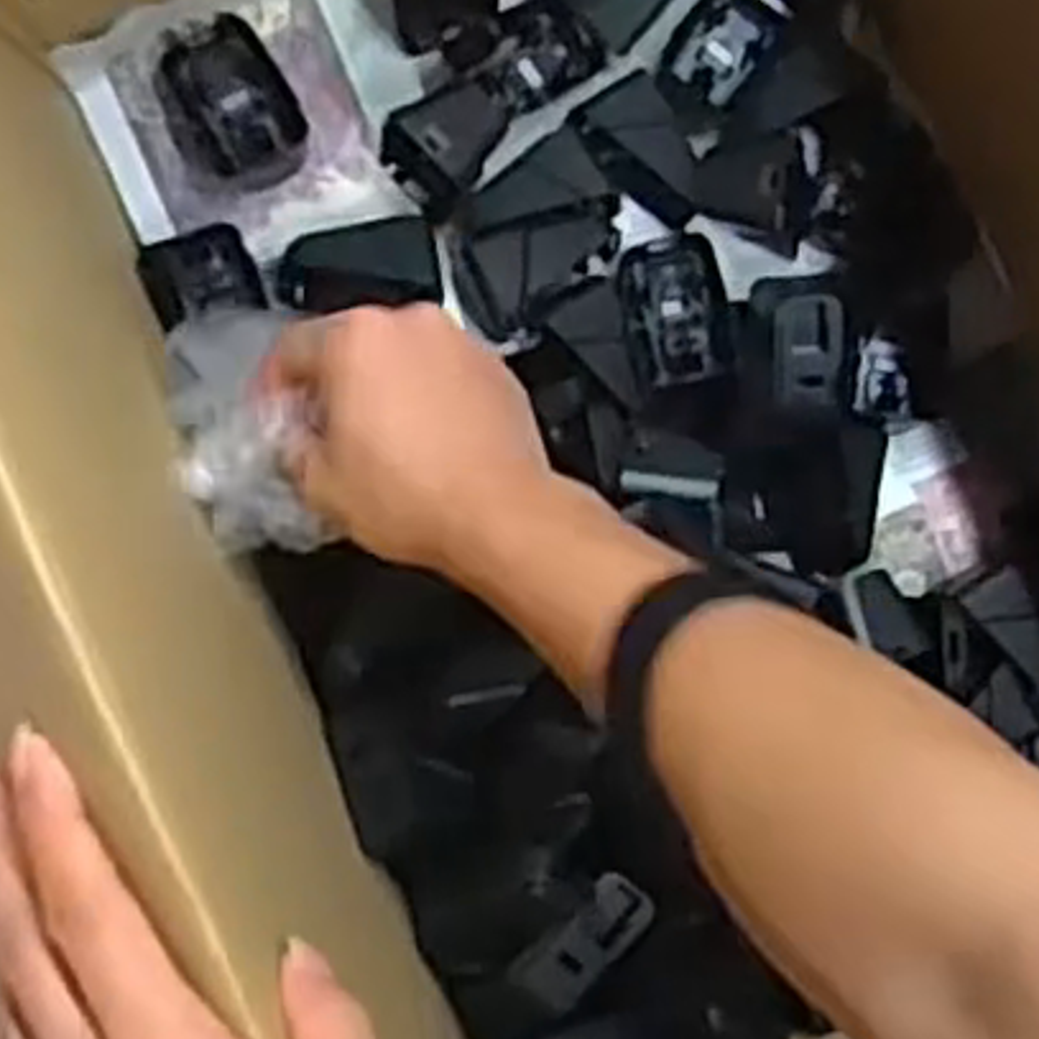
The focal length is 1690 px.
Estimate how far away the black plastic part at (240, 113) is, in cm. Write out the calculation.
Opposite edges: (188, 26), (269, 188)
Actual size ≈ 8.2 cm
Size in pixels = √((269 - 188)² + (188 - 26)²) = 181 px
Distance from the camera = focal length · actual size / size in pixels = 1690 · 8.2 / 181 = 76.6 cm
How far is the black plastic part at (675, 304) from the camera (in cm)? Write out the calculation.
Opposite edges: (677, 235), (675, 391)
Actual size ≈ 7.5 cm
Size in pixels = √((677 - 675)² + (391 - 235)²) = 156 px
Distance from the camera = focal length · actual size / size in pixels = 1690 · 7.5 / 156 = 81.2 cm
